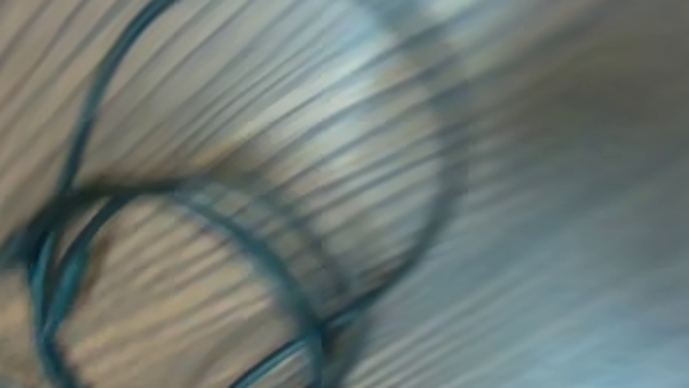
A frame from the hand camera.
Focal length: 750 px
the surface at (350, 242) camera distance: 0.240 m
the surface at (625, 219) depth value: 0.218 m
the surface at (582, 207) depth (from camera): 0.220 m
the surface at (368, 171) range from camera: 0.232 m
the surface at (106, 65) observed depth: 0.241 m
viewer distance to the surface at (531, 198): 0.222 m
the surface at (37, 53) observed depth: 0.246 m
